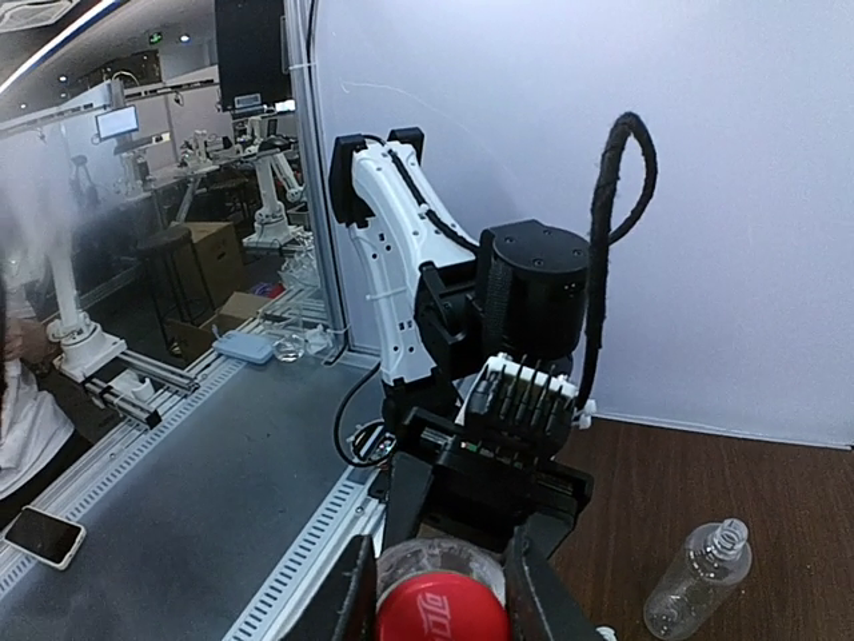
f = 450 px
If the camera focused exactly on the bottle at (713,561), would the red cap at (437,606) be blurred because it lies behind the focus or in front of the focus?
Options: in front of the focus | behind the focus
Answer:
in front of the focus
If a cursor that belongs on the bottle at (713,561) sat on the red cap at (437,606) instead, which way would it be off, right or left?
Options: right | left
Answer:
left
Relative to the gripper, which way, left or right in the camera view, is the bottle at (713,561)'s sideways misalignment?
Options: left | right
Answer:
right
If the two objects were actually the same size, which would look bigger in the image, the bottle at (713,561) or the red cap at (437,606)?
Options: the red cap | the bottle
Answer:
the red cap
